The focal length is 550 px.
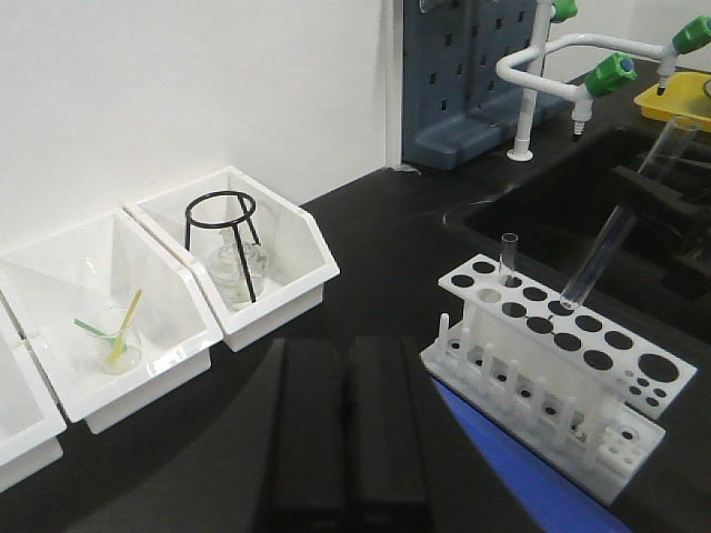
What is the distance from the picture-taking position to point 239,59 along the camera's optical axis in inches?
28.20

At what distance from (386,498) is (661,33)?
5.080 ft

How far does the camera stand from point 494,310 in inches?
20.46

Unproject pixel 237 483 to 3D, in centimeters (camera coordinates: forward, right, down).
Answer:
(7.7, -1.5, 3.4)

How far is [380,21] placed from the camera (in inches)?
33.44

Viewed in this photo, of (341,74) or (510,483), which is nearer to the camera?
(510,483)

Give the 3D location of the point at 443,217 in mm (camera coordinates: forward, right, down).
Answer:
(842, 155, -42)

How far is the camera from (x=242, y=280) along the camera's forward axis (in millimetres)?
650

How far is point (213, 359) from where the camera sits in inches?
24.30

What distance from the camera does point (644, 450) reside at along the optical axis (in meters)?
0.492

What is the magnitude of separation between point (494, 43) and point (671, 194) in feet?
2.485

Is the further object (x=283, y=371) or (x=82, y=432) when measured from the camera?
(x=82, y=432)

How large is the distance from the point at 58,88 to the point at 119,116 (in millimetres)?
72

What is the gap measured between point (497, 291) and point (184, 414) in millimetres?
339

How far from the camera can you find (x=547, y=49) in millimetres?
885

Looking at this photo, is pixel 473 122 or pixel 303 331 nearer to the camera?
pixel 303 331

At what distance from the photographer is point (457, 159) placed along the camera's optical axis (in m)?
0.931
